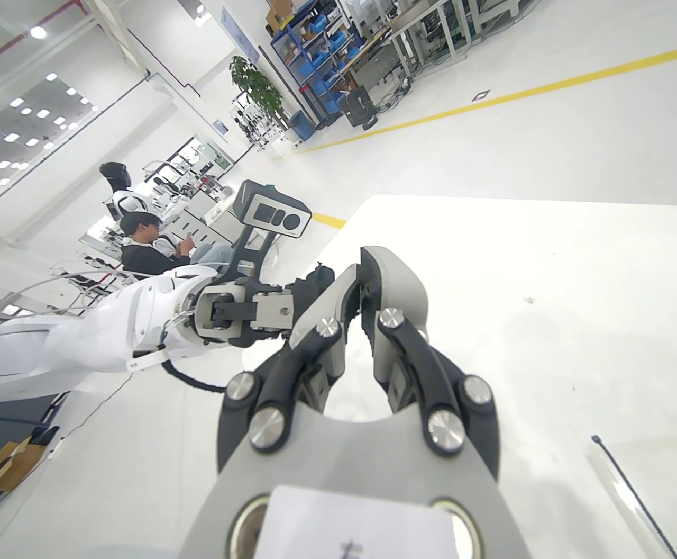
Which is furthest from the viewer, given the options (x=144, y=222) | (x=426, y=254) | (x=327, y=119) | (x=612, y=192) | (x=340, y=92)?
(x=327, y=119)

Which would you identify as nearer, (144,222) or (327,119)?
(144,222)

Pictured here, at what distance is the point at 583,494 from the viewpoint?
196mm

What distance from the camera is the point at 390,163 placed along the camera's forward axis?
232.1 cm

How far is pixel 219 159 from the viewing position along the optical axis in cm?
514.9

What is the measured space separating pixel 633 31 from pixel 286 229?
264.8 cm

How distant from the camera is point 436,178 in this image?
1755 mm

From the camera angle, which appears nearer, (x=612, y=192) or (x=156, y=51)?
(x=612, y=192)

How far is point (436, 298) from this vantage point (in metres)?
0.39

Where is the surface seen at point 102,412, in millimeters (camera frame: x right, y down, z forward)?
(-2779, 1636, 2542)

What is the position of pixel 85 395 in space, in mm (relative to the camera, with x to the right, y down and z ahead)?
(-3658, 1794, 3136)

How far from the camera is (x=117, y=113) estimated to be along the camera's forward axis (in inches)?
177.16

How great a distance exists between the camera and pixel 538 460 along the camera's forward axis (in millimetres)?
222

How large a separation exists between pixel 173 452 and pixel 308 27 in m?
5.47

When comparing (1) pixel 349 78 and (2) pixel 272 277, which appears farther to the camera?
(1) pixel 349 78

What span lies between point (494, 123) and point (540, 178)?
0.78 metres

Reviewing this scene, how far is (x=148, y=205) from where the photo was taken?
2104mm

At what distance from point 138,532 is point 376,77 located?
17.365 ft

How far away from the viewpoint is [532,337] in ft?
0.93

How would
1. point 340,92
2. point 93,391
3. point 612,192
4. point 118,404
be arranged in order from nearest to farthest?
point 612,192 → point 118,404 → point 93,391 → point 340,92

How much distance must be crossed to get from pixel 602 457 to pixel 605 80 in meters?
2.10

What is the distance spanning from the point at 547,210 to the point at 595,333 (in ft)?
0.66

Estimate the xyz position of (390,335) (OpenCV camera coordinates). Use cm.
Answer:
(1.1, 2.7, 8.5)
